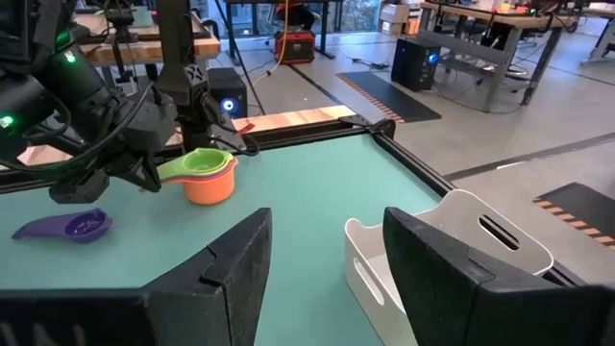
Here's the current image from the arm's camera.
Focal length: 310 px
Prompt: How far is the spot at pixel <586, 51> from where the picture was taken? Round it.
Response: 4.89m

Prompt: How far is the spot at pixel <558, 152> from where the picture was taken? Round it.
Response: 2.38m

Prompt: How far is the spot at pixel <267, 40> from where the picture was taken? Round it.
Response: 4.31m

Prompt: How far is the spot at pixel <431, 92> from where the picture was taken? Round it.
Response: 3.30m

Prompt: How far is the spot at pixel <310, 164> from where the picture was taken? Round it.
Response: 0.60m

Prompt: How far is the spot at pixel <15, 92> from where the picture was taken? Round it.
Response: 0.27m

